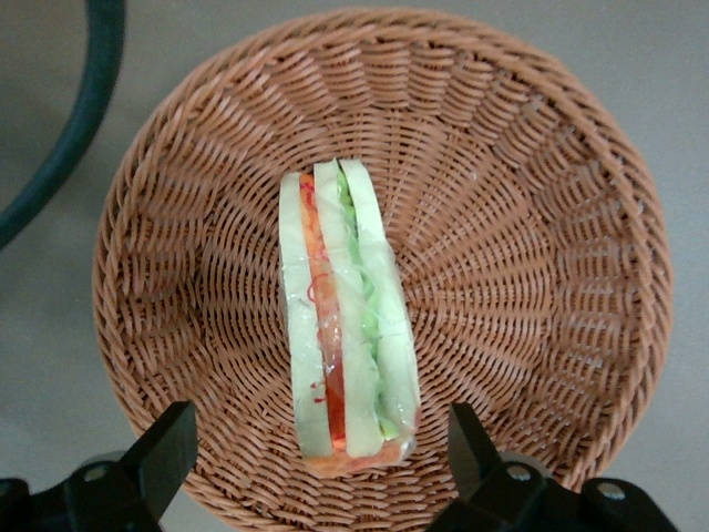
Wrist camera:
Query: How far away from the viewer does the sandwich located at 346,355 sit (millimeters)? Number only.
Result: 168
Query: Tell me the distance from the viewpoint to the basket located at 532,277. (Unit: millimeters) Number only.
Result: 248
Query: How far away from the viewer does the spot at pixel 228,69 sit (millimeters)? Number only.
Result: 199
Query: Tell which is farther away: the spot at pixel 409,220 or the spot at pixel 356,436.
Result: spot at pixel 409,220
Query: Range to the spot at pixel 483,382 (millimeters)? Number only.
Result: 261
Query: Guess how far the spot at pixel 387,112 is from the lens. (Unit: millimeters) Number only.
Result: 241
